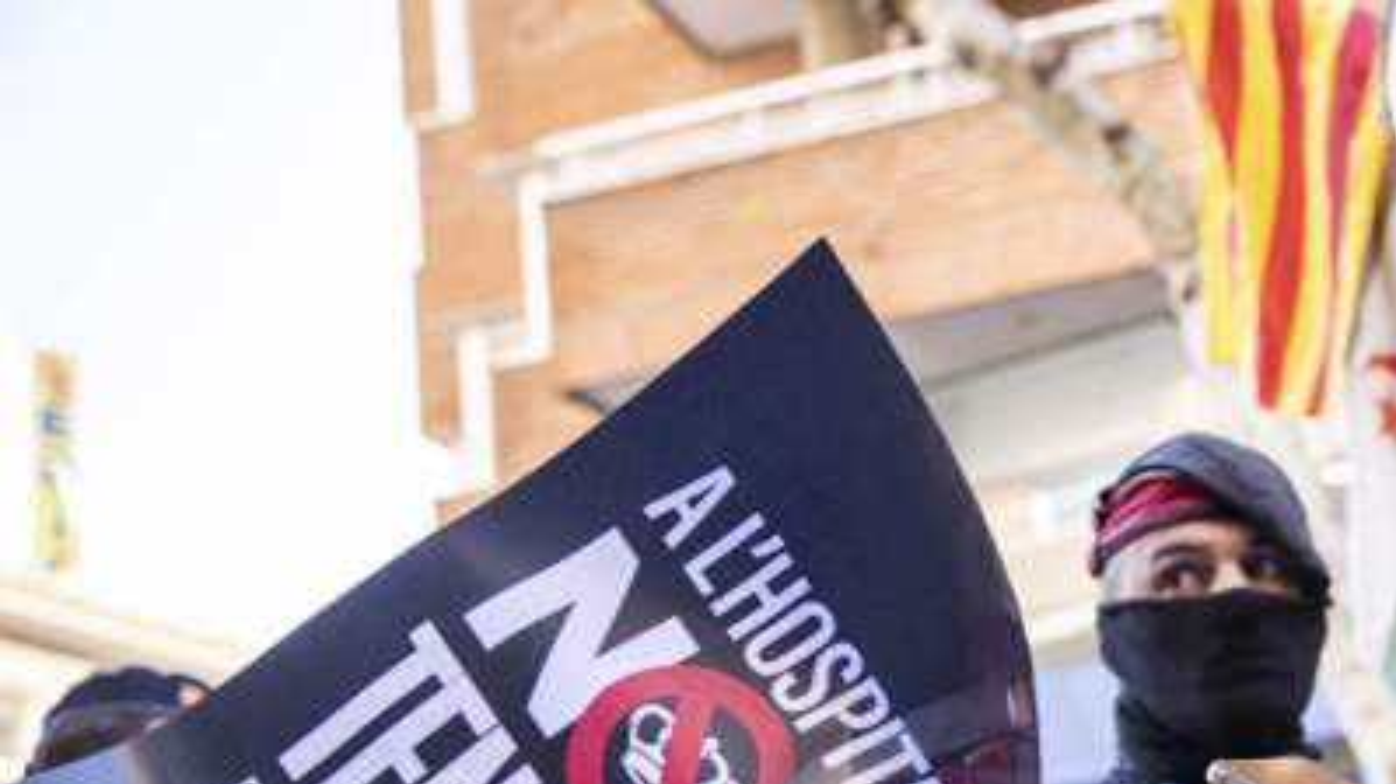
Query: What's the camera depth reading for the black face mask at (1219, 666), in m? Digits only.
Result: 3.14
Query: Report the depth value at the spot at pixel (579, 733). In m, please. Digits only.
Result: 2.05
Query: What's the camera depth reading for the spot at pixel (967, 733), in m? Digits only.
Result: 2.01
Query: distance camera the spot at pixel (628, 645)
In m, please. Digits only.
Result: 2.03
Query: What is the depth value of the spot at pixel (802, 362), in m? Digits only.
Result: 1.98
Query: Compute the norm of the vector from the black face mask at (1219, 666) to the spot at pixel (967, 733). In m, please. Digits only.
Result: 1.14
